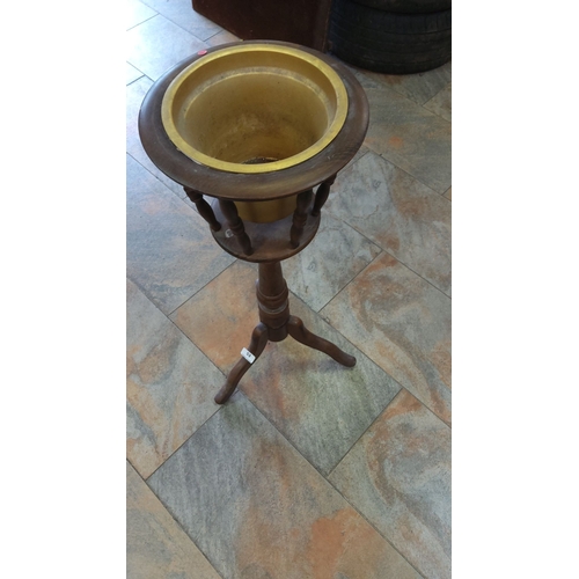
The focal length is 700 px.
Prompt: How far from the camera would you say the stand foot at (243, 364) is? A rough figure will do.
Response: 144 centimeters

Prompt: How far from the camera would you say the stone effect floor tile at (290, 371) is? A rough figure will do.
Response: 155 centimeters

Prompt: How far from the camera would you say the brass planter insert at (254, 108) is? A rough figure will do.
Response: 109 centimeters

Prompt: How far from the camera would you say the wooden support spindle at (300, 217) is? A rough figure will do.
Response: 103 centimeters

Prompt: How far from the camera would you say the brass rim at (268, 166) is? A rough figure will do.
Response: 92 centimeters

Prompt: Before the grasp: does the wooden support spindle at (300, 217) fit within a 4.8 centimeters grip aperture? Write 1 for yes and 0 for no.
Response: 1

